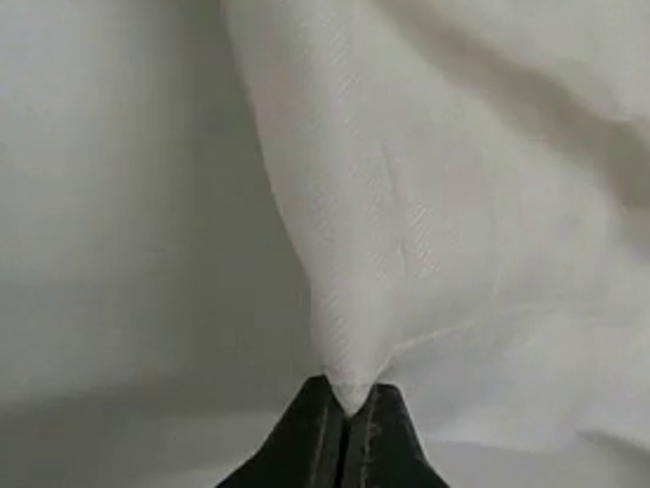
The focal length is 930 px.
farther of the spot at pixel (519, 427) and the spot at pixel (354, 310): the spot at pixel (519, 427)
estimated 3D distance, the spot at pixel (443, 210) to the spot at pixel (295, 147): 1.4 inches
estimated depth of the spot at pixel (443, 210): 7.1 inches
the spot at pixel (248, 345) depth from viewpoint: 7.0 inches
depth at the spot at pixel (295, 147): 6.4 inches
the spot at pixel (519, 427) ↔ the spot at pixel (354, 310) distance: 2.8 inches
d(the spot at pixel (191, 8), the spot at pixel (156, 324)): 2.1 inches
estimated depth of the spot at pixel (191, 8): 6.0 inches
